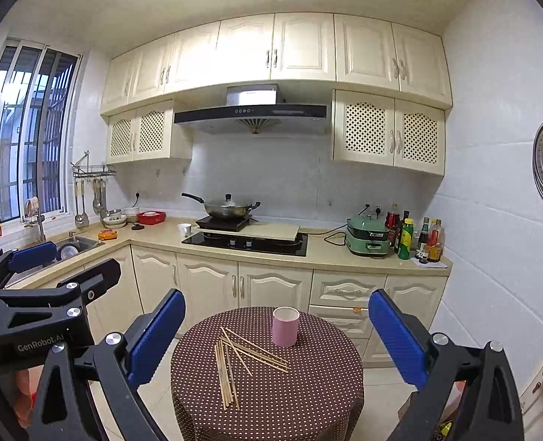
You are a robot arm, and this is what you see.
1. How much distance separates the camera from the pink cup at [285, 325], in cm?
60.6 centimetres
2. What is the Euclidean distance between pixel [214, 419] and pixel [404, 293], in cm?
111.4 centimetres
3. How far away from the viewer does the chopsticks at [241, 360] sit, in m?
0.561 metres
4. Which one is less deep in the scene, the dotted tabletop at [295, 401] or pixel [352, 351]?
The dotted tabletop at [295, 401]
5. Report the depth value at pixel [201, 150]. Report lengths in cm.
169.3 centimetres
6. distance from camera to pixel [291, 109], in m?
1.054 metres
